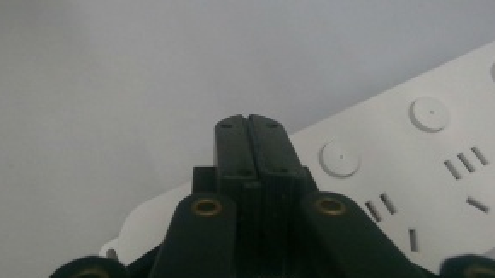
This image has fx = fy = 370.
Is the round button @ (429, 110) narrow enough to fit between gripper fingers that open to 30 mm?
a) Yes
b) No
a)
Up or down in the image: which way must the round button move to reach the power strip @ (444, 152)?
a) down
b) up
a)
